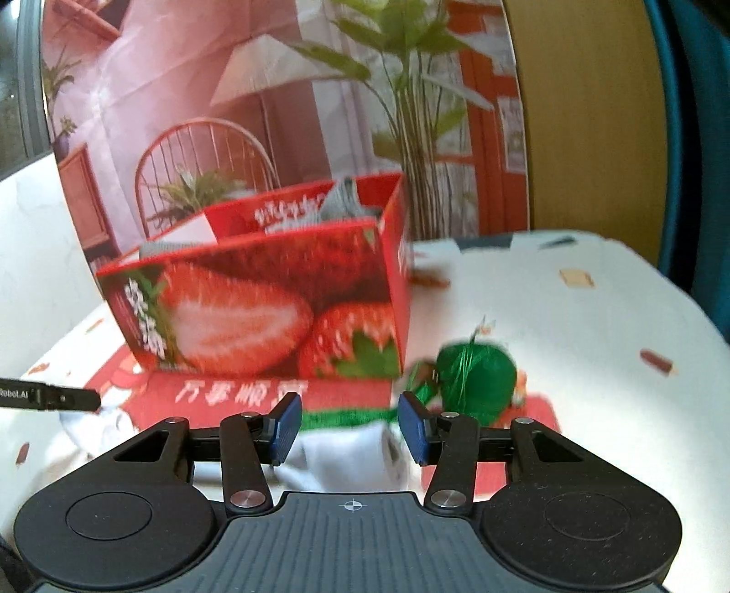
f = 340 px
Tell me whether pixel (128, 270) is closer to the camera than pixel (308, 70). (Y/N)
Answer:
Y
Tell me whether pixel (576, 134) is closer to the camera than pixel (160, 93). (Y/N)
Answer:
Y
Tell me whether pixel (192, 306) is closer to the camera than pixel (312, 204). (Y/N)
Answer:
Y
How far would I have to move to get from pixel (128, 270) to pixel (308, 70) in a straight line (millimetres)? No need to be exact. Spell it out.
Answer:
Five hundred thirteen millimetres
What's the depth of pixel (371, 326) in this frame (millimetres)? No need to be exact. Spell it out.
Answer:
Two hundred forty-five millimetres
